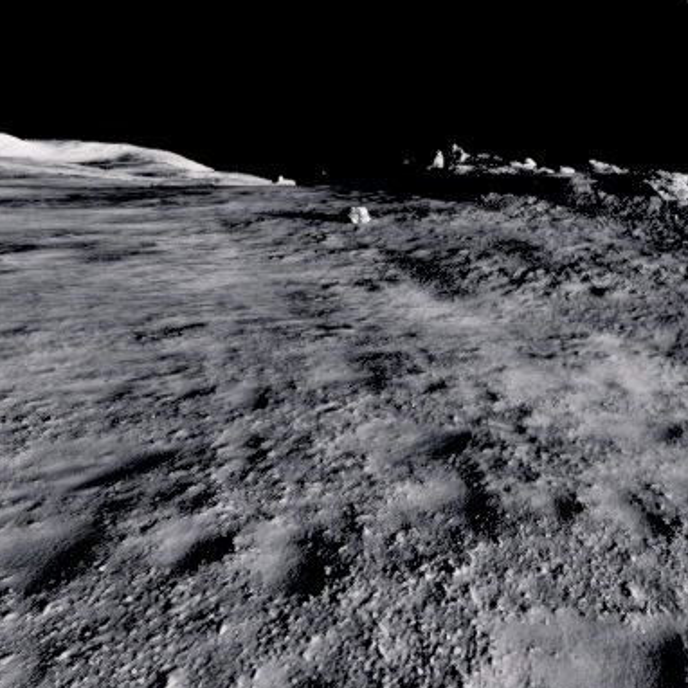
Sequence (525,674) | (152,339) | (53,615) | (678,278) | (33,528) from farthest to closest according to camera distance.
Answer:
(678,278) → (152,339) → (33,528) → (53,615) → (525,674)

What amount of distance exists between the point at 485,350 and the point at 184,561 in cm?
935

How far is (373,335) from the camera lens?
13824mm

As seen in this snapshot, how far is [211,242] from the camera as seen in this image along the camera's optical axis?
27.9m

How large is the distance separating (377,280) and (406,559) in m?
16.2

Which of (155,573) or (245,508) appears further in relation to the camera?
(245,508)

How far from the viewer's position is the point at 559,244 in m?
29.7

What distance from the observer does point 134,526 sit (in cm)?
620

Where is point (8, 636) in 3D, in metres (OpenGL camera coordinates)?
(-2.45, -2.14, -4.86)

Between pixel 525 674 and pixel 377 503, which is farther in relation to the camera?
pixel 377 503

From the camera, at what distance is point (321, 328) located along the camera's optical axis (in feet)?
46.1

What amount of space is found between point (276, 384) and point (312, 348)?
7.63 feet

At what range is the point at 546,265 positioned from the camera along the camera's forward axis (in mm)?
24643

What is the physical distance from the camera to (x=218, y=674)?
4.53 meters

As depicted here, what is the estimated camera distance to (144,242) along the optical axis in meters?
26.1

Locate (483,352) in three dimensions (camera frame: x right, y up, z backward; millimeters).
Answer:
(3336, -161, -13345)

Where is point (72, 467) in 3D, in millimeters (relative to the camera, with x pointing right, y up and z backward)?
(-3073, -1382, -7290)

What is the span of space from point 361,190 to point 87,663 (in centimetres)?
6109

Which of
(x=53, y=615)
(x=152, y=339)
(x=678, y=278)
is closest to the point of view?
(x=53, y=615)

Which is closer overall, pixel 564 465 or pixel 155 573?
pixel 155 573

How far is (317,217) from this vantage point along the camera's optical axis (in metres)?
38.2

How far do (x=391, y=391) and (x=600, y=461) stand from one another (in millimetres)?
3641

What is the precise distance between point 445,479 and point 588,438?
10.1ft
